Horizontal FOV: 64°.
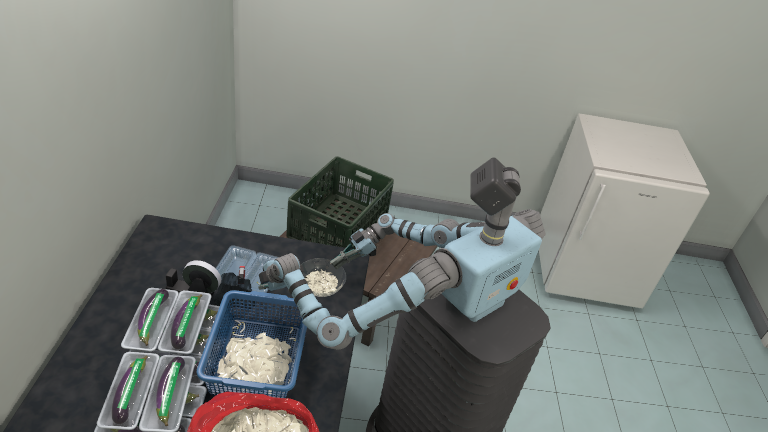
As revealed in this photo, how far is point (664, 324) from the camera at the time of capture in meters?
3.393

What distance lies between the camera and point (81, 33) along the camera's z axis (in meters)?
1.782

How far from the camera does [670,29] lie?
3.054 metres

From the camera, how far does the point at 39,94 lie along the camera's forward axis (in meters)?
1.626

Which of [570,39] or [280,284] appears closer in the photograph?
[280,284]

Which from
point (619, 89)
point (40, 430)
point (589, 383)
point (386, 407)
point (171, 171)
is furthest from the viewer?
point (619, 89)

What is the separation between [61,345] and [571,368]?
2.273 meters

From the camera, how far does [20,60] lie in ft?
4.994

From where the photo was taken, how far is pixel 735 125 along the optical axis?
3.333 m

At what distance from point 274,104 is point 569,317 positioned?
2.022 metres

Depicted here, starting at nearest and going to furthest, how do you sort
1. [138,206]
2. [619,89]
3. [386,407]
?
[386,407]
[138,206]
[619,89]

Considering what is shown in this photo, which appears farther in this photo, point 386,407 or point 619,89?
point 619,89

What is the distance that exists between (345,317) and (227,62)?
6.805 ft

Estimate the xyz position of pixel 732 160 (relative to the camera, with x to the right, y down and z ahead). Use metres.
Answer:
(1.950, -0.311, 3.466)

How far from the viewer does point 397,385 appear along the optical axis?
2140 mm

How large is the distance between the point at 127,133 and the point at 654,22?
8.138 feet

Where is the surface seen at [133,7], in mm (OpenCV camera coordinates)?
(-842, -701, 2081)

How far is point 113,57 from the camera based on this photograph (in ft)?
6.562

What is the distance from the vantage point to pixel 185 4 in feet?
8.346

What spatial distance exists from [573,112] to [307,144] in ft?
5.012

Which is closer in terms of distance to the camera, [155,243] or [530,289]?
[155,243]

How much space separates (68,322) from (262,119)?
1.875 m

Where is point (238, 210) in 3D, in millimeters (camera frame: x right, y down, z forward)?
(-858, -32, 3653)
